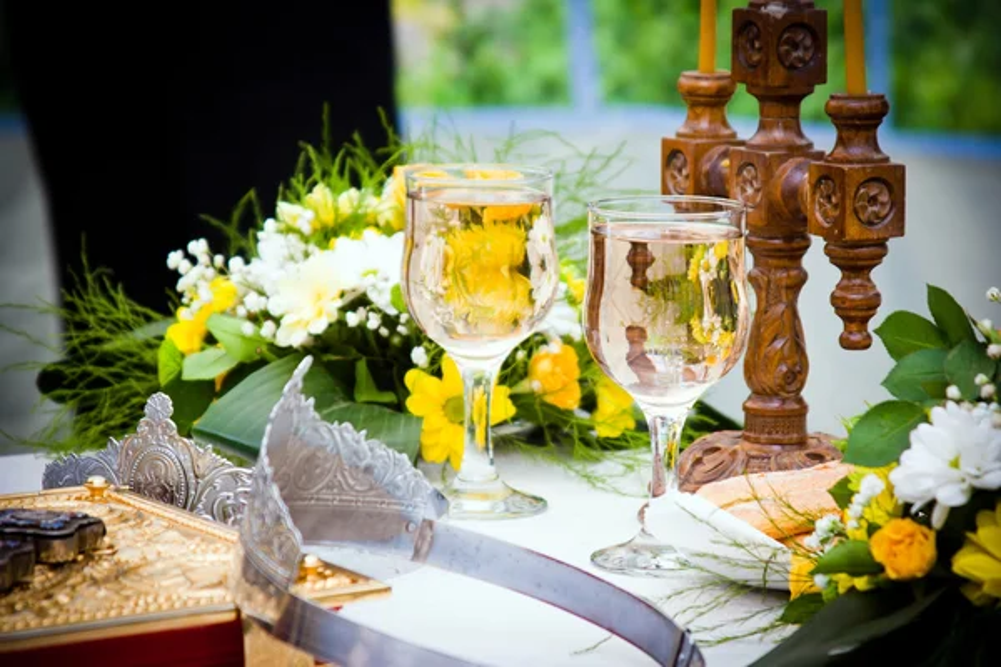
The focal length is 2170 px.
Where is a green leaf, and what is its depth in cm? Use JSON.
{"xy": [259, 404], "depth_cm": 117.0}
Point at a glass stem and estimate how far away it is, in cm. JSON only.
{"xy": [477, 422], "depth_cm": 111.9}
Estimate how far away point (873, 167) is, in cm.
100.6
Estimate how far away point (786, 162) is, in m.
1.07
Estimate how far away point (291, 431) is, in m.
0.88
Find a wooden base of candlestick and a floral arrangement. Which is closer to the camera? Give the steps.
Wooden base of candlestick: pixel (746, 457), depth ≈ 109.8 cm
Floral arrangement: pixel (339, 324), depth ≈ 121.0 cm
Depths: 109.8 < 121.0
Answer: wooden base of candlestick
